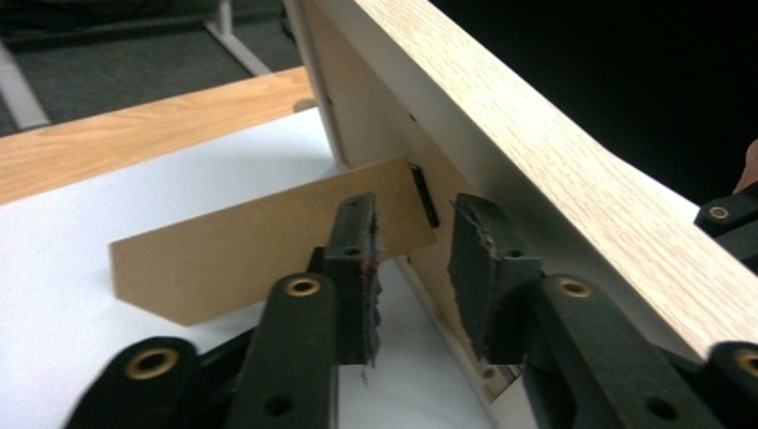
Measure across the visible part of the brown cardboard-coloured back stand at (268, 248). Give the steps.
Real span ≈ 17.7 cm
Endpoints: (117, 294), (421, 202)
Span in the image = sqrt((421 - 117)^2 + (294 - 202)^2) = 318 px
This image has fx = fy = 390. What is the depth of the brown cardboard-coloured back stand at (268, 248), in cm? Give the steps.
Distance from the camera = focal length * real span / span in the image = 390 * 17.7 / 318 = 21.7 cm
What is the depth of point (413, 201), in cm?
19.5
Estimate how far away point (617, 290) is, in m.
0.091
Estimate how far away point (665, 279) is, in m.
0.086
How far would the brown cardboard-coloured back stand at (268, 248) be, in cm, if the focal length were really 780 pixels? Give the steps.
Distance from the camera = focal length * real span / span in the image = 780 * 17.7 / 318 = 43.4 cm
